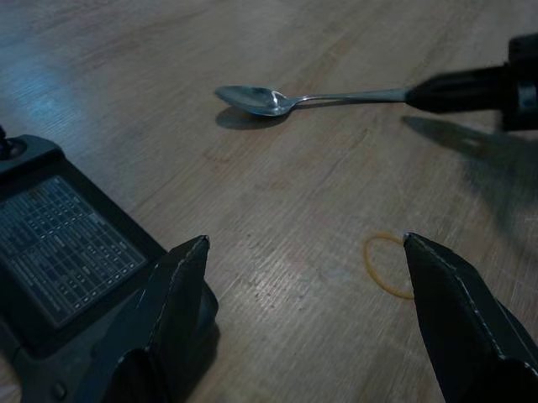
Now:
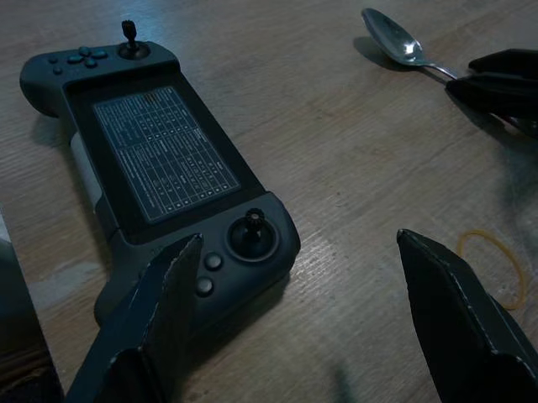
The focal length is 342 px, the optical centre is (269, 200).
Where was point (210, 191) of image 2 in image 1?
[117, 275]
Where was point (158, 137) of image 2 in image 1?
[52, 233]
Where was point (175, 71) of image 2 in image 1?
[59, 160]
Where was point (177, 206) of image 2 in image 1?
[85, 300]
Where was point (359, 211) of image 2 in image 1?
[271, 247]
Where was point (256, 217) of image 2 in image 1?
hidden
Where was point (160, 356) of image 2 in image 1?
on the gripper
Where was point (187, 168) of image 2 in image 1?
[89, 257]
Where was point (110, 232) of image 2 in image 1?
[14, 352]
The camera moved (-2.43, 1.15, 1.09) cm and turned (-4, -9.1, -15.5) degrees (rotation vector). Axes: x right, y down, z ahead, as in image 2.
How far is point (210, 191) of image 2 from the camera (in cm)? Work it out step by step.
Same point in image 1: (117, 275)
Lens distortion: small
Without the rotation = (117, 275) rotated by (4, 9.1, 15.5) degrees = (169, 214)
Parallax in x = 169 - 210 = -41 px
Pixels from centre = 169 - 269 = -100 px
Depth = (focal length * move right - pixels from centre * move ahead) / parallax = (342 * (-2.43) - (-100) * 1.09) / (-41) = (-831.06 - (-109)) / (-41) = -722.06 / (-41) = 17.6 cm
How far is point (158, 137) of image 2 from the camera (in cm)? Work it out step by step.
Same point in image 1: (52, 233)
Lens distortion: small
Without the rotation = (52, 233) rotated by (4, 9.1, 15.5) degrees = (123, 160)
Parallax in x = 123 - 158 = -35 px
Pixels from centre = 123 - 269 = -146 px
Depth = (focal length * move right - pixels from centre * move ahead) / parallax = (342 * (-2.43) - (-146) * 1.09) / (-35) = (-831.06 - (-159.14)) / (-35) = -671.92 / (-35) = 19.2 cm
